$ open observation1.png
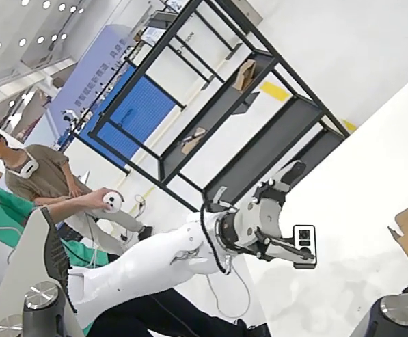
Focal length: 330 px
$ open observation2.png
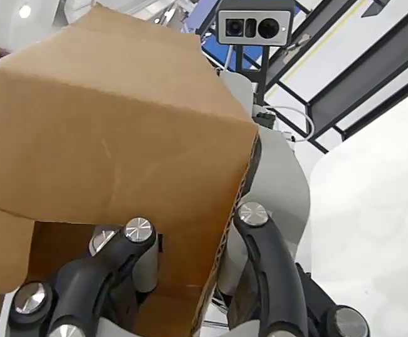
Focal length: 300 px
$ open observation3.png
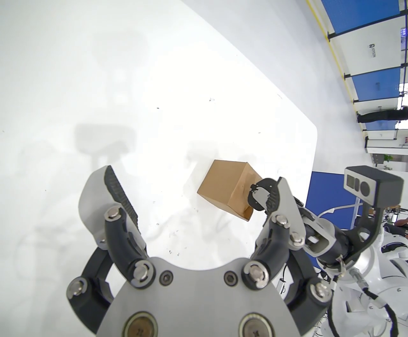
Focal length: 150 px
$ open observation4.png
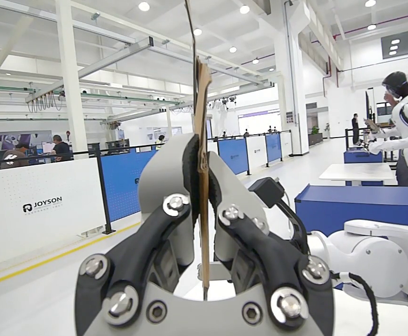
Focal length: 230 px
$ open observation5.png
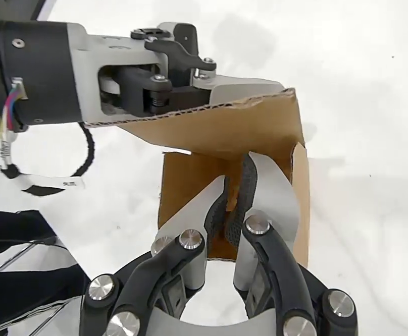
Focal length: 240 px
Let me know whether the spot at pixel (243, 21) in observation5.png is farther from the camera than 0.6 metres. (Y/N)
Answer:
N
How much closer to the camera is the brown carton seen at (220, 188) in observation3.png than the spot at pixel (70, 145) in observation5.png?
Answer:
0.09 metres
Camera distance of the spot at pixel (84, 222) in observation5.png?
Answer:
About 0.33 metres
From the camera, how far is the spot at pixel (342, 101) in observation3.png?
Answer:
About 3.08 metres
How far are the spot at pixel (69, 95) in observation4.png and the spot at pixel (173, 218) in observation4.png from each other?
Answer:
About 3.29 metres
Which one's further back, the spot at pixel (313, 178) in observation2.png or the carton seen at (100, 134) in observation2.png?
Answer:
The spot at pixel (313, 178) in observation2.png
